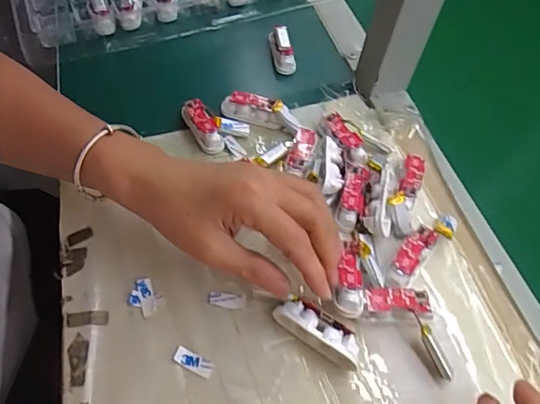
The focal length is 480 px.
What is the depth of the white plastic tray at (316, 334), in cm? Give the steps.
Opposite edges: (276, 307), (358, 363)
Physical size: about 6.9 cm
Size in pixels = sqrt((358 - 276)^2 + (363 - 307)^2) = 99 px
Distance from the camera = focal length * physical size / size in pixels = 480 * 6.9 / 99 = 33.5 cm
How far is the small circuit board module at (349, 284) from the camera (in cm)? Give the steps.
Opposite edges: (355, 244), (346, 317)
Physical size: about 5.2 cm
Size in pixels = sqrt((355 - 346)^2 + (317 - 244)^2) = 74 px
Distance from the camera = focal length * physical size / size in pixels = 480 * 5.2 / 74 = 33.7 cm
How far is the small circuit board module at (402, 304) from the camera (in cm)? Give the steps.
Opposite edges: (365, 303), (430, 303)
Physical size: about 4.7 cm
Size in pixels = 430 - 365 = 65 px
Distance from the camera = focal length * physical size / size in pixels = 480 * 4.7 / 65 = 34.7 cm
